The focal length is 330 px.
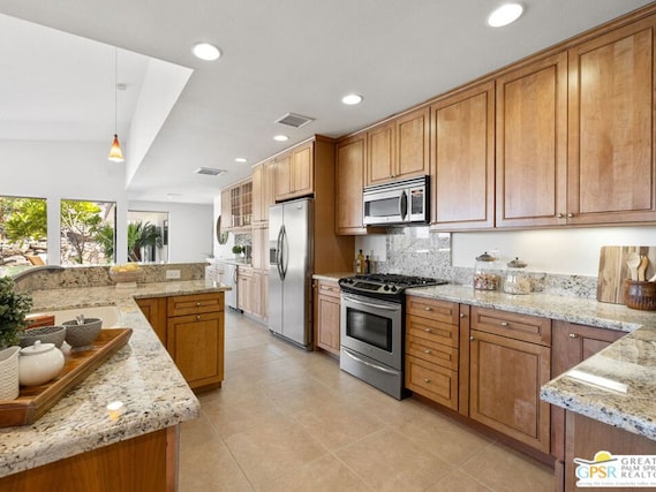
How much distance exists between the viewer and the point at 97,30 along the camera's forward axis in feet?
5.91

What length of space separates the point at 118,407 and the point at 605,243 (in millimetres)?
2736

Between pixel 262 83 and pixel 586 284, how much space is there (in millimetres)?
2672

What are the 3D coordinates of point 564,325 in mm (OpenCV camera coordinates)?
(1269, 430, 1836)

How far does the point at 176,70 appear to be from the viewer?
2613 mm

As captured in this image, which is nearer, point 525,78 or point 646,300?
point 646,300

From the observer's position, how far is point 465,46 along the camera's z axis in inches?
81.3

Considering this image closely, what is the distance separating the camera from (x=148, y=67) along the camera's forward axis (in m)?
3.84

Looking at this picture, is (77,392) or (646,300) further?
(646,300)

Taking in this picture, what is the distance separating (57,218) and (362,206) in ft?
19.7

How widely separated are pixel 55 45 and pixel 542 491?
5274mm

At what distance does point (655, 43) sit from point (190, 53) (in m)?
2.58

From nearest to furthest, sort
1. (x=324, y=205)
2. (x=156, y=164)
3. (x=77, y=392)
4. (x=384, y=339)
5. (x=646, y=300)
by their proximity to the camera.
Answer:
(x=77, y=392), (x=646, y=300), (x=384, y=339), (x=324, y=205), (x=156, y=164)

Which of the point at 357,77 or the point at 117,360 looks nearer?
the point at 117,360

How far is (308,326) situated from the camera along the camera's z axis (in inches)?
149

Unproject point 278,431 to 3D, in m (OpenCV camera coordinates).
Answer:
(-0.34, 1.25, 2.19)

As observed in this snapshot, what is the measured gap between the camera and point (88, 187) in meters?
6.17

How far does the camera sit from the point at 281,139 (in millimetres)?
3812

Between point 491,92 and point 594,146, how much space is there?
786mm

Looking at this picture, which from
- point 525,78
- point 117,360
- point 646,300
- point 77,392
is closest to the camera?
point 77,392

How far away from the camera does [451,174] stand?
8.80 feet

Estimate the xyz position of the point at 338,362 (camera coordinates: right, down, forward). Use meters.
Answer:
(0.10, 1.23, 3.47)

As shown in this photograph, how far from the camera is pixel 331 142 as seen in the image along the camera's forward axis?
12.6 ft
